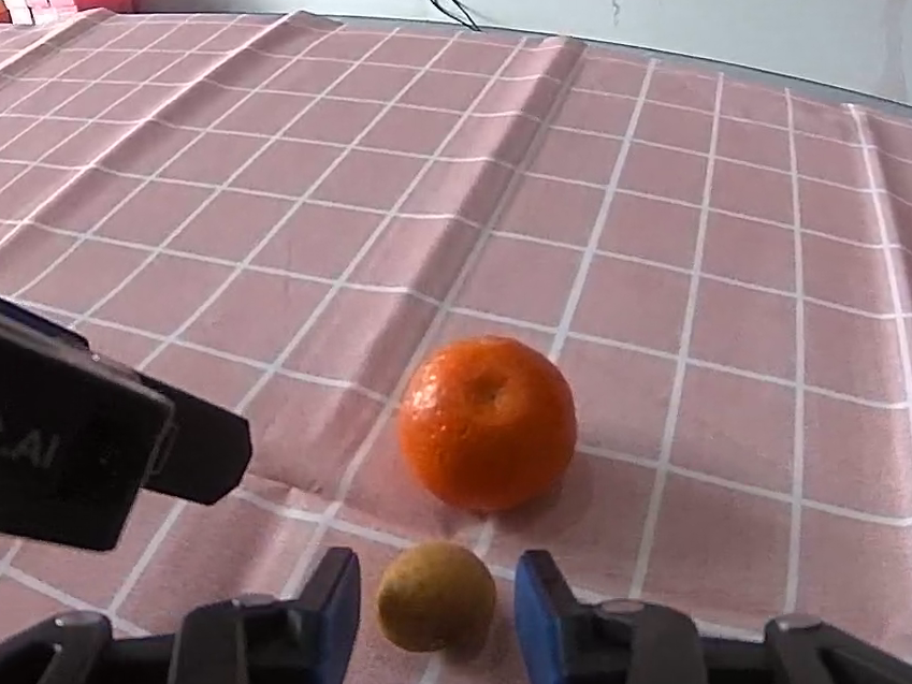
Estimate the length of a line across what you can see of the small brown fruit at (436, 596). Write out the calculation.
Real span ≈ 2.4 cm
Edge pixels: (433, 652), (440, 541)
Apparent span = sqrt((440 - 433)^2 + (652 - 541)^2) = 111 px
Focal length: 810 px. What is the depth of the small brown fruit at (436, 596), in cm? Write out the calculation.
Distance = focal length * real span / apparent span = 810 * 2.4 / 111 = 17.5 cm
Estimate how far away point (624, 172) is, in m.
0.323
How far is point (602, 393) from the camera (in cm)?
23.0
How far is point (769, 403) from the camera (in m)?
0.225
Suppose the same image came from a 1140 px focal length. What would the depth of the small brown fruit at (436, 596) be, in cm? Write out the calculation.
Distance = focal length * real span / apparent span = 1140 * 2.4 / 111 = 24.6 cm
